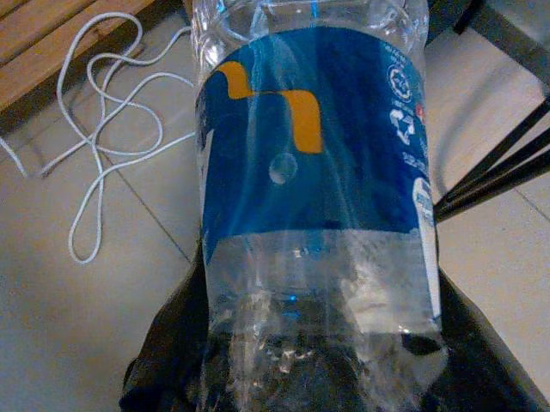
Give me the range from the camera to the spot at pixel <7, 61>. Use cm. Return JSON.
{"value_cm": 62.8}
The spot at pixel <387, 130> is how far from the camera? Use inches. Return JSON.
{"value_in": 2.4}
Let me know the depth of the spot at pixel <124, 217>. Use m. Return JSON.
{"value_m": 0.669}
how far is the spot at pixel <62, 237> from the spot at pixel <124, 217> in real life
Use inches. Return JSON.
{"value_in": 5.1}
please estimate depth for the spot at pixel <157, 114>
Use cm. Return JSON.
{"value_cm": 70.3}
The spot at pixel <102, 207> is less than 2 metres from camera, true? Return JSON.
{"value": true}
